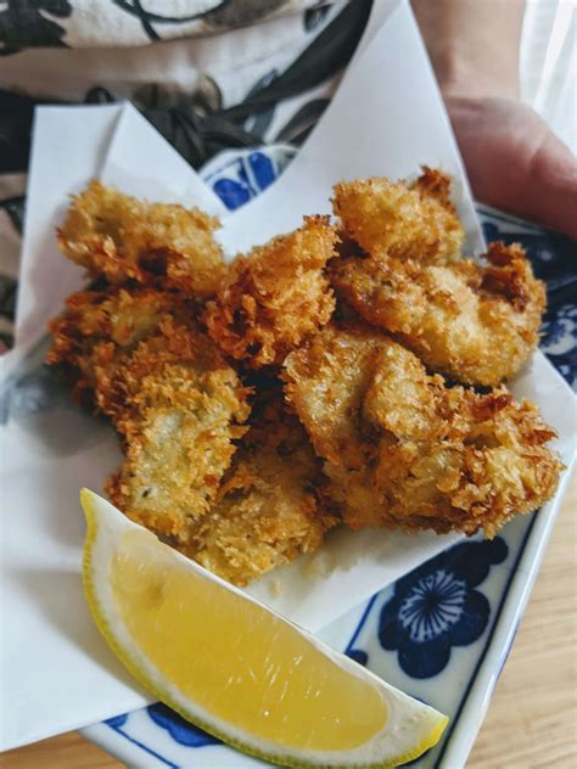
**Could you tell me the width of the lemon wedge? Reply in plain English.**
Width-wise, the lemon wedge comes in at 2.5 centimeters.

**I'd like the distance from the camera to the lemon wedge. Reply in plain English.**
The estimated depth of the lemon wedge from the camera is 21.3 centimeters.

**distance camera the fried oyster located at (420, 441)
Reply in plain English.**
From where the picture was taken, the fried oyster located at (420, 441) is about 22.3 centimeters away.

